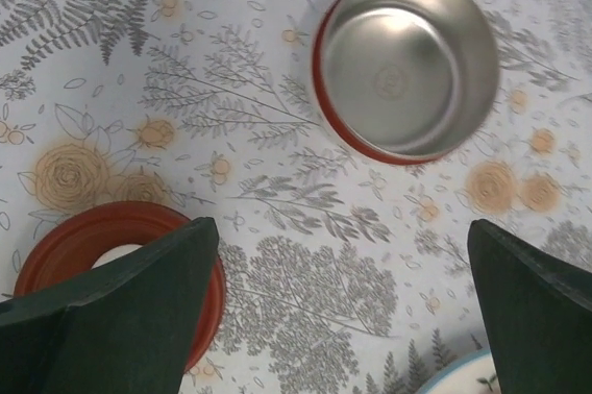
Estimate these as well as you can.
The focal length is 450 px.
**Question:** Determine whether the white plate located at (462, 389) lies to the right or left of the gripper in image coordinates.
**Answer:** right

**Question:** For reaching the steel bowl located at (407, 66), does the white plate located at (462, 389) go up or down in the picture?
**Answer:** up

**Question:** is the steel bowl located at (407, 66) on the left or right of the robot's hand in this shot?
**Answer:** right

